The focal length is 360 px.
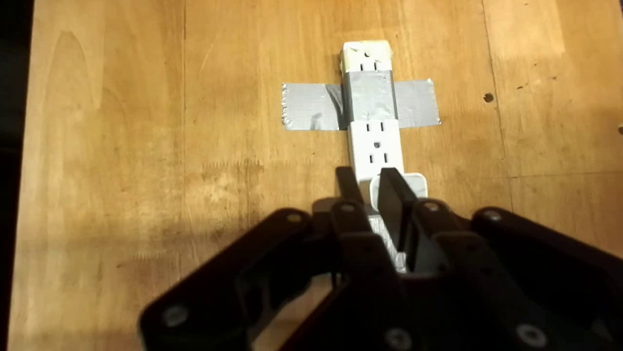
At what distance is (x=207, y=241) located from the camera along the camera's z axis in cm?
32.9

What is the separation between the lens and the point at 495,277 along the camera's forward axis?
8.2cm

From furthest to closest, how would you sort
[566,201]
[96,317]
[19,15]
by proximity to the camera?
[19,15] → [566,201] → [96,317]

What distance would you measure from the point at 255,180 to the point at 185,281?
0.254 meters

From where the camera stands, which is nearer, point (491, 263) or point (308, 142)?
point (491, 263)

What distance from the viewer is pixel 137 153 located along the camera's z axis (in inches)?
13.49

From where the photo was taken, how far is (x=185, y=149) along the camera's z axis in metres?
0.344

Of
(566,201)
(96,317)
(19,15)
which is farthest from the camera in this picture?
(19,15)

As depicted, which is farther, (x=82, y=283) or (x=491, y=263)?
(x=82, y=283)

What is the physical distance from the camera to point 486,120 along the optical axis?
0.354 meters

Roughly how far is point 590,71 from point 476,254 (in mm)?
385

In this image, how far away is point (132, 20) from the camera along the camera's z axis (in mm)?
368

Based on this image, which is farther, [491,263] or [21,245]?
[21,245]

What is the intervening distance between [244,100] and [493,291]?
31.3cm

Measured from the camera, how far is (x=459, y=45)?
0.367m

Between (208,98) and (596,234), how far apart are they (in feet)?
1.288

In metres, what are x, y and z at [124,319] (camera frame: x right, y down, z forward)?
(-0.165, 0.125, 0.313)

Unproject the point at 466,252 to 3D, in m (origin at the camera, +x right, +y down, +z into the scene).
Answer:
(0.039, 0.019, 0.092)

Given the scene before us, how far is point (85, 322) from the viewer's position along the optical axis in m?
0.313

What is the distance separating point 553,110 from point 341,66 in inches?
8.49

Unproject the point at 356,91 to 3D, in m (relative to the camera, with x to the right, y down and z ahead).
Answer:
(0.039, -0.078, 0.327)

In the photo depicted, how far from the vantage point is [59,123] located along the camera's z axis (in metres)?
0.348

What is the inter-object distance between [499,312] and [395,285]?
21mm
